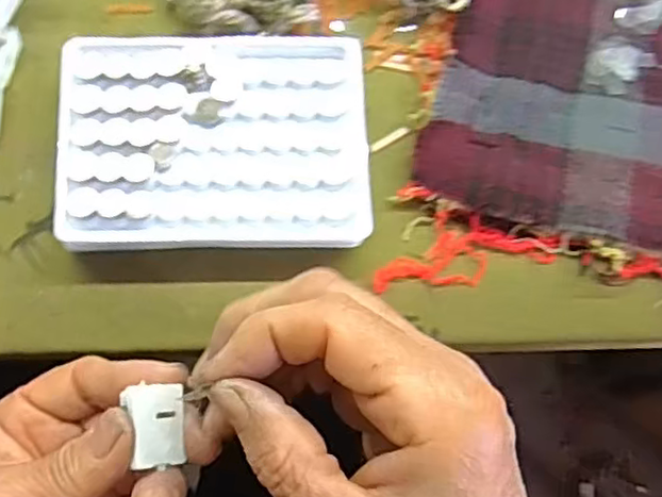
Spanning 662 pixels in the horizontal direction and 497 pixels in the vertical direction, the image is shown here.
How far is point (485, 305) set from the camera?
32.0 cm

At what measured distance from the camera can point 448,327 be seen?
313 millimetres

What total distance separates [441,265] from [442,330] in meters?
0.029

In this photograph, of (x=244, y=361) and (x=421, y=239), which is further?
(x=421, y=239)

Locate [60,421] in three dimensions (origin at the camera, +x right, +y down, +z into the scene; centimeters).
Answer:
(-10.0, 6.4, 23.9)

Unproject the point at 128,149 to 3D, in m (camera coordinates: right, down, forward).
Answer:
(-0.087, -0.041, 0.288)

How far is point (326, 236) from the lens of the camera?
0.300m

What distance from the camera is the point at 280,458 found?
184 mm

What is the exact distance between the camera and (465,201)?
320mm

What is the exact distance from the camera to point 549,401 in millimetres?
1080

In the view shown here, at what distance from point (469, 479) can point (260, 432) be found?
5.5 centimetres

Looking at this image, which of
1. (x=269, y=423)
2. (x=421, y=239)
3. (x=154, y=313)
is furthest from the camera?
(x=421, y=239)

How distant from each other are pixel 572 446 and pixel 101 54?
997mm

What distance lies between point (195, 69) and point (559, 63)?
0.164 meters

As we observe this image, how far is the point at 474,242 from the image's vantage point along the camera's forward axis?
32.4cm

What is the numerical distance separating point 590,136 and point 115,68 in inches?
8.31

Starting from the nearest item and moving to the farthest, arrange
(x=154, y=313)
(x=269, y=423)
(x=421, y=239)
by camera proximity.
(x=269, y=423)
(x=154, y=313)
(x=421, y=239)

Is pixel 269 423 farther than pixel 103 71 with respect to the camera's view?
No

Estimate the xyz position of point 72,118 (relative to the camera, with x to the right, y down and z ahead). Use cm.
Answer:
(-11.1, -5.5, 28.9)

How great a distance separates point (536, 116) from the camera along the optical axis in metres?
0.334

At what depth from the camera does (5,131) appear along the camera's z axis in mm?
304

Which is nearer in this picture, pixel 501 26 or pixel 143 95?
pixel 143 95

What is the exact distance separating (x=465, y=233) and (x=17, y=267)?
19.8cm
